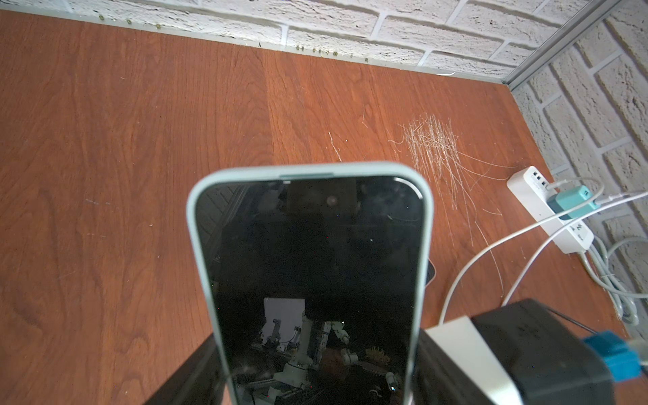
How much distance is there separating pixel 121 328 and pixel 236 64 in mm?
361

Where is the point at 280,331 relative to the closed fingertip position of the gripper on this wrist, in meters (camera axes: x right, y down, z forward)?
(-0.014, -0.008, -0.013)

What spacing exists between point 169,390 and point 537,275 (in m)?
0.527

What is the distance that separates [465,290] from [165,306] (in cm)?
39.3

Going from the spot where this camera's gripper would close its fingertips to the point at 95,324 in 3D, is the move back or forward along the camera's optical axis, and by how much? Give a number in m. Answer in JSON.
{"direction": "forward", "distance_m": 0.123}

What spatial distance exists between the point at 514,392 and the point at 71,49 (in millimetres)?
523

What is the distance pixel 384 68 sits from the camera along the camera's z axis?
45.8cm

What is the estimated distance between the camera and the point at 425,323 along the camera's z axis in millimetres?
306

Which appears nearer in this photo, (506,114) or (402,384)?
(402,384)

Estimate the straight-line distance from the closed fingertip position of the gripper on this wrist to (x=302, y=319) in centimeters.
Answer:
1.9

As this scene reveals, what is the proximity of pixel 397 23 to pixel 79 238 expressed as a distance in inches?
22.40

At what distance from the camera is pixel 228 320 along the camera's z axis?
80 mm

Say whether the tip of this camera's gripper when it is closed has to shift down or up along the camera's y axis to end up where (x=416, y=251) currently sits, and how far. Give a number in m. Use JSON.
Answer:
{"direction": "up", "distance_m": 0.037}

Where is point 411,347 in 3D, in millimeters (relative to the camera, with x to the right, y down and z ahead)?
(33, 47, 81)

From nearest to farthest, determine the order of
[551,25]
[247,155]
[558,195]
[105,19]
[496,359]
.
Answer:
[496,359]
[247,155]
[105,19]
[558,195]
[551,25]

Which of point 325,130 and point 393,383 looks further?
point 325,130

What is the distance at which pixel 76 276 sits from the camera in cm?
22.6

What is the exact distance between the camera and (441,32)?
45.9 cm

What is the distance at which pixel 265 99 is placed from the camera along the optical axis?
357 mm

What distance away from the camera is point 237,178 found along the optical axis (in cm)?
6.9

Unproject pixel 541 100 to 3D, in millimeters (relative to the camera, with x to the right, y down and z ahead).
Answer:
(538, -242, 548)

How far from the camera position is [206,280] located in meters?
0.076

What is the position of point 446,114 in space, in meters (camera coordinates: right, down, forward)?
(0.259, -0.178, 0.462)

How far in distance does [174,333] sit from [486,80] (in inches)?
31.19

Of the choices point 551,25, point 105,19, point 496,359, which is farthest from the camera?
point 551,25

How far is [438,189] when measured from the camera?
0.390m
